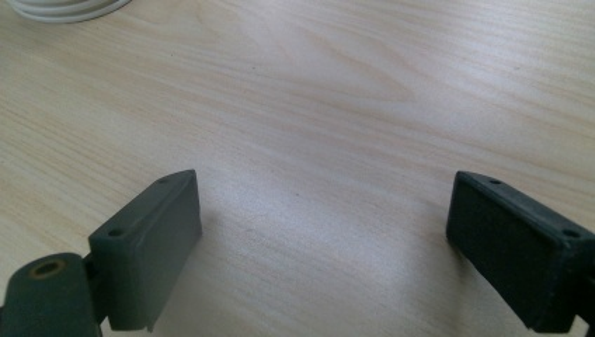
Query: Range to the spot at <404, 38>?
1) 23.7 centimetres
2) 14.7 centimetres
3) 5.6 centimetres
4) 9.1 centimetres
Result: 2
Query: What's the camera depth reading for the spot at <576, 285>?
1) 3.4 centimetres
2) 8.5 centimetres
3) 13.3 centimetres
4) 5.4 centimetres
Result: 4
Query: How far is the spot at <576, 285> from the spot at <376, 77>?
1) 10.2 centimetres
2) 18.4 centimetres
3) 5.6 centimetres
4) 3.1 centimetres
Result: 1
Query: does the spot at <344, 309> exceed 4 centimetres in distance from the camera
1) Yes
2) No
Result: 1
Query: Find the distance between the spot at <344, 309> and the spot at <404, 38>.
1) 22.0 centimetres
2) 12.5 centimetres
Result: 2
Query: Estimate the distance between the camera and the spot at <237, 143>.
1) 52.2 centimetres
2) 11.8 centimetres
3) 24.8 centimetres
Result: 2
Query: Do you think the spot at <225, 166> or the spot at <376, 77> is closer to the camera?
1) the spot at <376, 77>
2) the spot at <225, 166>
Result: 2
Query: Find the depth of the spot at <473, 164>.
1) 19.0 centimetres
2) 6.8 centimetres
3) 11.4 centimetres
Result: 3
